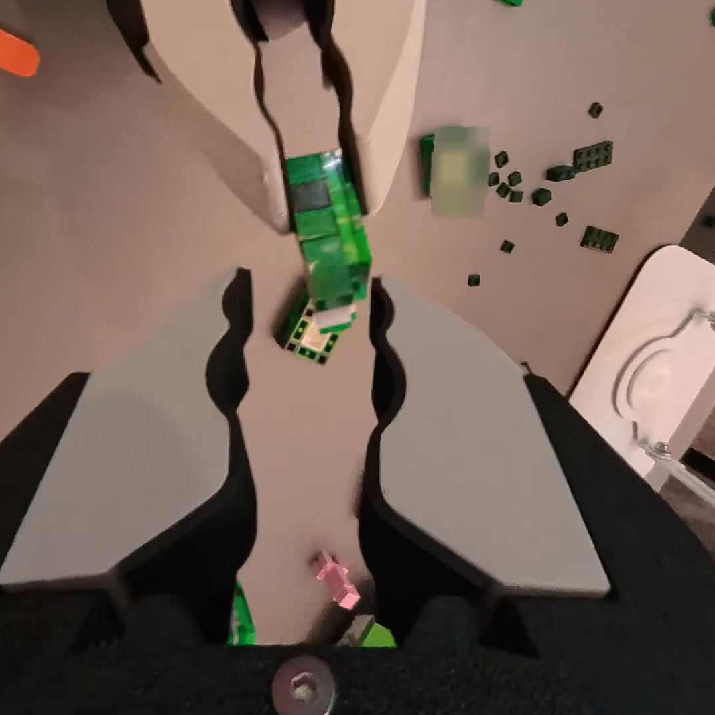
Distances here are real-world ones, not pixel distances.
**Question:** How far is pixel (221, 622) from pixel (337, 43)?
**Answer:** around 373 millimeters

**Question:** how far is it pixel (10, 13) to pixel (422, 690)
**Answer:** around 293 millimeters

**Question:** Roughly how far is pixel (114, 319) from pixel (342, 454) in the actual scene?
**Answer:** around 196 millimeters

